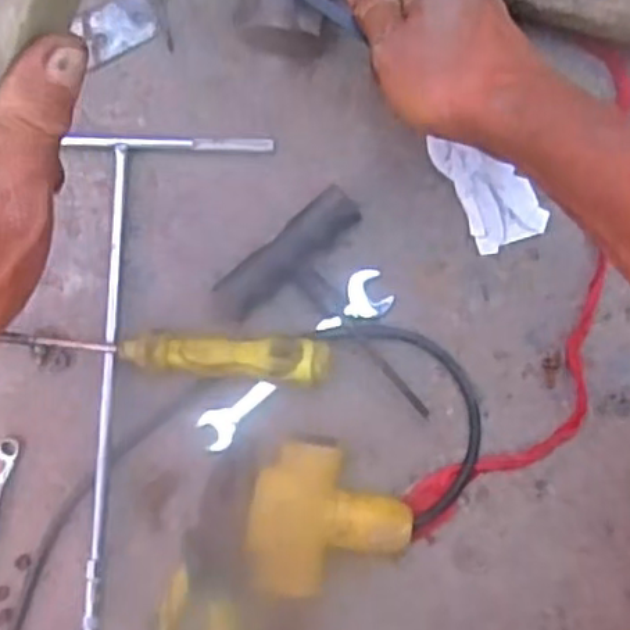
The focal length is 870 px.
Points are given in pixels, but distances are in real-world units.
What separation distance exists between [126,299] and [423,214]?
185 mm

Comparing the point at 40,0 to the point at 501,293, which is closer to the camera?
the point at 40,0

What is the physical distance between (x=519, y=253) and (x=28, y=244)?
31.3cm

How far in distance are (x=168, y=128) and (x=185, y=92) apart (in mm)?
24

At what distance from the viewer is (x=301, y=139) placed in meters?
0.515

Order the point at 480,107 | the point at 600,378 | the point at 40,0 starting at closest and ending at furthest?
the point at 40,0
the point at 480,107
the point at 600,378

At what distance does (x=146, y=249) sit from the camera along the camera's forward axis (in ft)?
1.732

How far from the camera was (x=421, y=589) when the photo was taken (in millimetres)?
513

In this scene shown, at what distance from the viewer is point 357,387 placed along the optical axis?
50.5 cm

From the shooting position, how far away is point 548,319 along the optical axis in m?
0.506

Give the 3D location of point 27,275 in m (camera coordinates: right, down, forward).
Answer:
(-0.095, -0.013, 0.292)

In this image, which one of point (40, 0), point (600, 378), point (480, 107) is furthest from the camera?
point (600, 378)

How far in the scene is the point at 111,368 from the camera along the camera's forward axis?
0.521 m

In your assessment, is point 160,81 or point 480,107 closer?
point 480,107

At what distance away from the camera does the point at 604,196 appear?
342 millimetres

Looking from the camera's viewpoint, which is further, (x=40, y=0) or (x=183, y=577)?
(x=183, y=577)

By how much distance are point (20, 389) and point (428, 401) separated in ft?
0.804

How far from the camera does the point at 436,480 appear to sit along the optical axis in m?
0.508

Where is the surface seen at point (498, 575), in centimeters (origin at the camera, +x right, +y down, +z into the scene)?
(10.9, 15.3, 51.4)

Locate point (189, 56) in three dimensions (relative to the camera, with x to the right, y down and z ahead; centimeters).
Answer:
(-7.5, -15.6, 52.0)

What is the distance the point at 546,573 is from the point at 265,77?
1.107 feet

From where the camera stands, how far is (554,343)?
504 mm

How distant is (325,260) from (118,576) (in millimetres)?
224
